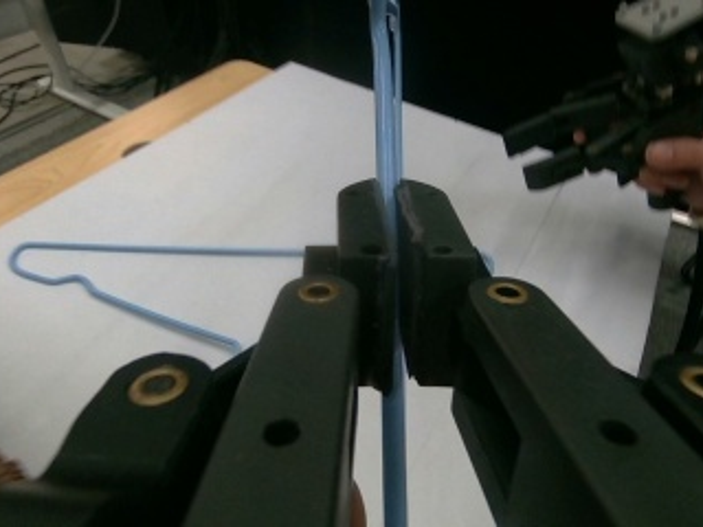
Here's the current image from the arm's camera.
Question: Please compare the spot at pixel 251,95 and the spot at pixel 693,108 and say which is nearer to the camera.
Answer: spot at pixel 693,108

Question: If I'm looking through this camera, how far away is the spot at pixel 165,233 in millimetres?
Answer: 412

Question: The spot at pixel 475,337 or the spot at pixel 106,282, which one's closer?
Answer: spot at pixel 475,337

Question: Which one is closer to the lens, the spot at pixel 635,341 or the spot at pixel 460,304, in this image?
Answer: spot at pixel 460,304

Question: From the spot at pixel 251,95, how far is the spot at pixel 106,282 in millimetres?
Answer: 320

